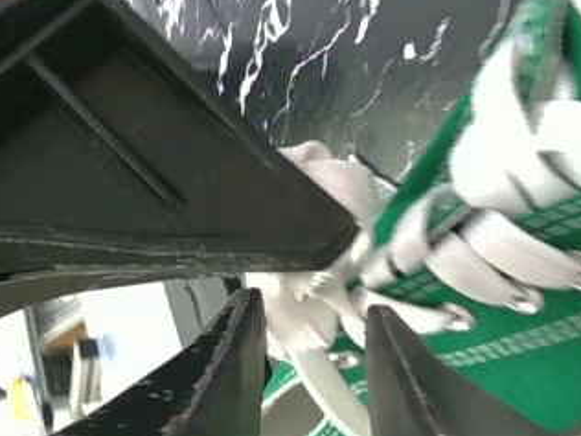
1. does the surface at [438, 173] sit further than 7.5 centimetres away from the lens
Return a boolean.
True
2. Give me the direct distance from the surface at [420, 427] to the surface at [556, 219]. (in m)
About 0.069 metres
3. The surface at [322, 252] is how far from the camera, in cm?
About 15.2 centimetres
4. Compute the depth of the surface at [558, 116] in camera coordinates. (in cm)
About 12.9 centimetres
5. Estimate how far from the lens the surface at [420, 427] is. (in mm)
About 80 millimetres
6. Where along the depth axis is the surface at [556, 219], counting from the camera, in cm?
About 13.5 centimetres
